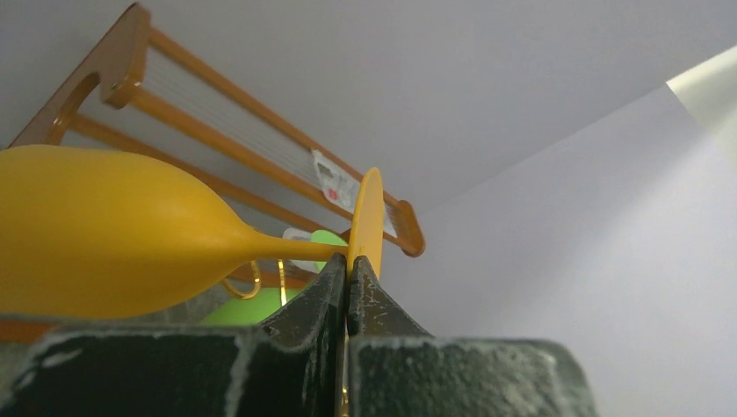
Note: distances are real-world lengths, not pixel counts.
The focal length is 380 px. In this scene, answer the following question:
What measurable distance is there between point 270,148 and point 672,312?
868mm

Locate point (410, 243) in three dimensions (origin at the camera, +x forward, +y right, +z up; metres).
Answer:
(0.626, 0.070, -0.058)

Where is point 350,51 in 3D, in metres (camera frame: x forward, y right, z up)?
(0.518, -0.024, 0.215)

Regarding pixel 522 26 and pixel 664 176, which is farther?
pixel 664 176

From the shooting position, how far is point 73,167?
0.480ft

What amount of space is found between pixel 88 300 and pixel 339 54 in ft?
1.480

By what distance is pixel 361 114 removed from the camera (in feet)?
2.111

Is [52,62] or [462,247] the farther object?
[462,247]

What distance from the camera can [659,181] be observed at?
2.744 feet

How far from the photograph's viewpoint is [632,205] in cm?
85.3

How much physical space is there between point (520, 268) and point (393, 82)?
1.958 feet

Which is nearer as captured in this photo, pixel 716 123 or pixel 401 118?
pixel 401 118

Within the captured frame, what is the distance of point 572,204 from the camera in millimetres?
914

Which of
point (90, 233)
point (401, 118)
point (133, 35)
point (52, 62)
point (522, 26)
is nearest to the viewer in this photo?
point (90, 233)

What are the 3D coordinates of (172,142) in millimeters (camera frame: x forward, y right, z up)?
(468, -243, 82)

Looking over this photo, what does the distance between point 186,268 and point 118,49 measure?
0.235 m

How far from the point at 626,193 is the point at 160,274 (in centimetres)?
98.5

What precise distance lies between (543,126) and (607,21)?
0.901ft

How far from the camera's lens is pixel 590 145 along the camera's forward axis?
3.024 feet

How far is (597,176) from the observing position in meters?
0.900

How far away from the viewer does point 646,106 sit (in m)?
0.879

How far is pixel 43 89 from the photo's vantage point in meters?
0.425

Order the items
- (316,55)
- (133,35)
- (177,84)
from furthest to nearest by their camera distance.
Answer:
(316,55) → (177,84) → (133,35)
